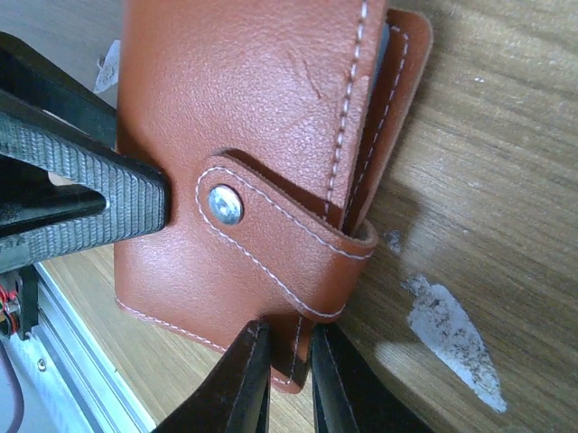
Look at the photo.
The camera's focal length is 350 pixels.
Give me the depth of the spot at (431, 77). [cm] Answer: roughly 6.9cm
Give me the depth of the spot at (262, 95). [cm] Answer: roughly 6.9cm
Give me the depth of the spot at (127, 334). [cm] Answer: roughly 17.6cm
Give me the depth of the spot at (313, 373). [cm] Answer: roughly 8.3cm
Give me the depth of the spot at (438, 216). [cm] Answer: roughly 7.3cm
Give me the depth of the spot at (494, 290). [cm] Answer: roughly 6.8cm
